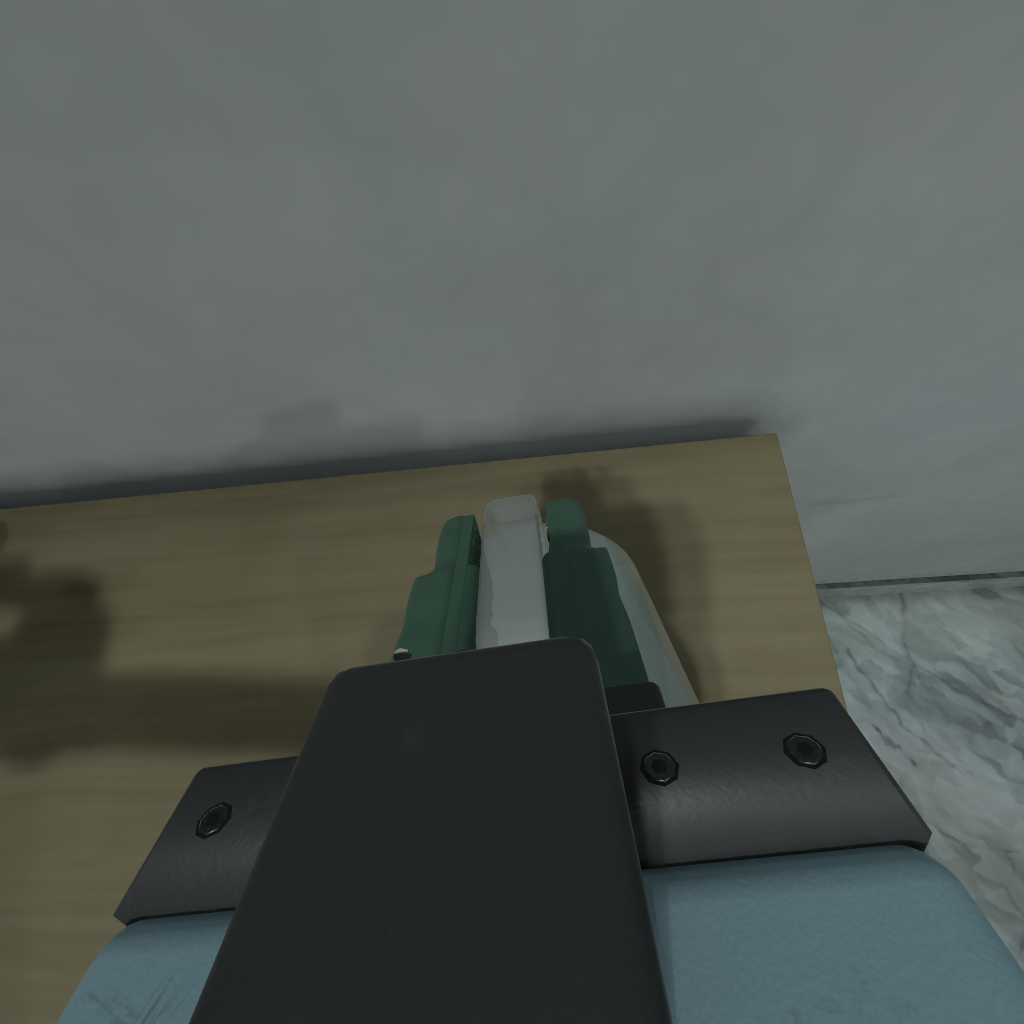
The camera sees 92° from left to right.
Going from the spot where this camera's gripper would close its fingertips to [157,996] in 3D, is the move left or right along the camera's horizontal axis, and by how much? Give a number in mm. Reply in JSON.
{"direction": "left", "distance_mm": 39}

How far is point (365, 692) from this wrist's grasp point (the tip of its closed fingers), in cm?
10.7

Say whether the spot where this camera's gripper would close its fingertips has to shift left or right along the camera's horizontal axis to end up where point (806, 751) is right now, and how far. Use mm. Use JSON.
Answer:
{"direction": "right", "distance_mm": 34}

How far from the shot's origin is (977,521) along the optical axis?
60.6 centimetres

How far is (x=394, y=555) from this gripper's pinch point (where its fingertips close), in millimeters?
202

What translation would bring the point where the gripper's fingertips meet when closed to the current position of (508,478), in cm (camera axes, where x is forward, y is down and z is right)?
(19.0, -3.4, -0.4)

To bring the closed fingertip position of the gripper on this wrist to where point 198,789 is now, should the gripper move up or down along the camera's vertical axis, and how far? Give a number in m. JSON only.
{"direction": "down", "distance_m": 0.031}

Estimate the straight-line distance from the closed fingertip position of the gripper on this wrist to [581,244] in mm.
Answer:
133

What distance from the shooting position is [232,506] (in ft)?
1.223

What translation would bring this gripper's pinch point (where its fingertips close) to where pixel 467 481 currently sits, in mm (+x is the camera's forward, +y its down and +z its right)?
(194, -32, -34)

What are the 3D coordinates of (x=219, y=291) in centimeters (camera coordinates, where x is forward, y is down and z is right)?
(21.9, -9.9, -13.1)

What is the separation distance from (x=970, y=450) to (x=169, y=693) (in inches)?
25.39

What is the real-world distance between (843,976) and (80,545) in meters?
0.497

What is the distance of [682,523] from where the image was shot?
0.320 meters

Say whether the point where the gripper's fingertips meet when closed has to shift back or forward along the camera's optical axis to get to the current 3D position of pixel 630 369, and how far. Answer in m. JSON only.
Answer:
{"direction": "forward", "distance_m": 0.127}

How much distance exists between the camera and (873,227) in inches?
7.91

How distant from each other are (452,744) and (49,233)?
0.852ft

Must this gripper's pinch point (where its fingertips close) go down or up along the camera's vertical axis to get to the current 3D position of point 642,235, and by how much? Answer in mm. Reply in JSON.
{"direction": "up", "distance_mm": 124}

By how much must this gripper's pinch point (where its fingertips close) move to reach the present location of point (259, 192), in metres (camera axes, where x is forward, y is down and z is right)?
(0.019, -0.126, -0.093)

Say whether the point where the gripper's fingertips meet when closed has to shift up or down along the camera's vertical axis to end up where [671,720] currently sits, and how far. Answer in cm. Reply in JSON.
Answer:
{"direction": "down", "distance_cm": 1.8}
